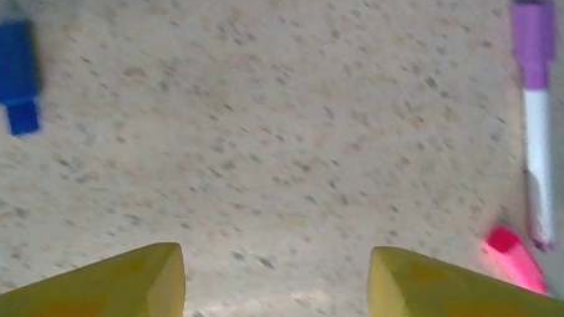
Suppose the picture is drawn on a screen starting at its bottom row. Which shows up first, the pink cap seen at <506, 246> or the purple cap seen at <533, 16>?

the pink cap

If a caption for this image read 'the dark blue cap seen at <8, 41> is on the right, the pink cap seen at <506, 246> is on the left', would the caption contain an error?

yes

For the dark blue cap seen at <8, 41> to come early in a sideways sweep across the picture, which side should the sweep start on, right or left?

left

